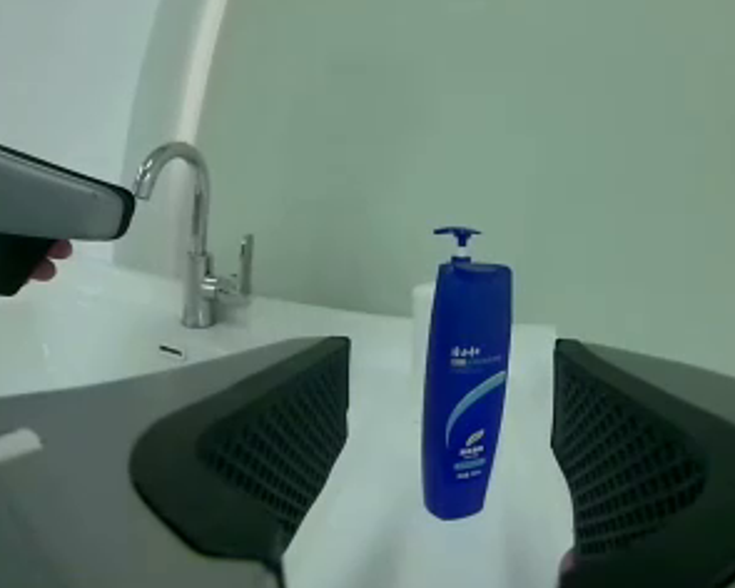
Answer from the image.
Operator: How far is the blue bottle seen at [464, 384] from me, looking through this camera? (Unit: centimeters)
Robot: 23.7
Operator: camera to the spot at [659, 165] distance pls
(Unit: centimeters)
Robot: 51.8
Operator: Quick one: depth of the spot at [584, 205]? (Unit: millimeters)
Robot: 574
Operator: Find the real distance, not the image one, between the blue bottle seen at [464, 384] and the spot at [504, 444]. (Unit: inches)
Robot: 5.7
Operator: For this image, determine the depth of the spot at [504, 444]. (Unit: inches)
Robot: 13.3
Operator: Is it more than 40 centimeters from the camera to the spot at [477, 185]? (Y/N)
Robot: Y.
